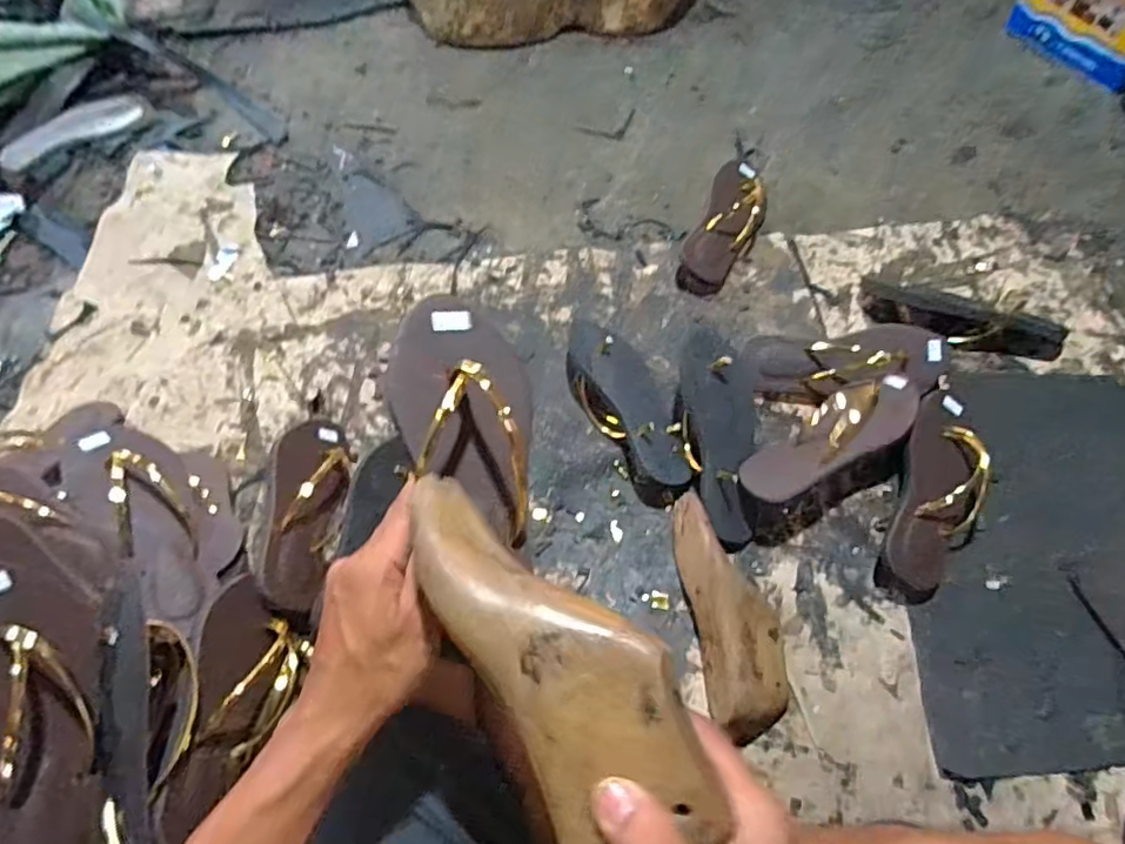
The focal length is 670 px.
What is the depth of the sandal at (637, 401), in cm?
79.8
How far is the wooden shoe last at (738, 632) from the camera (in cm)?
67.7
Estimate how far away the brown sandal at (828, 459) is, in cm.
74.0
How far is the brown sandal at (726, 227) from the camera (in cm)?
94.0
